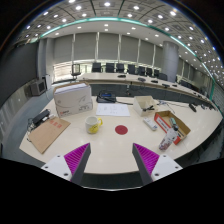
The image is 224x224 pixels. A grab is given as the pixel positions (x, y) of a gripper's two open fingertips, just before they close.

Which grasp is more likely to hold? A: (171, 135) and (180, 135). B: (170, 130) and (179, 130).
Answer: B

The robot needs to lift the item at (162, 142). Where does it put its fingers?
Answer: [[169, 126], [179, 134]]

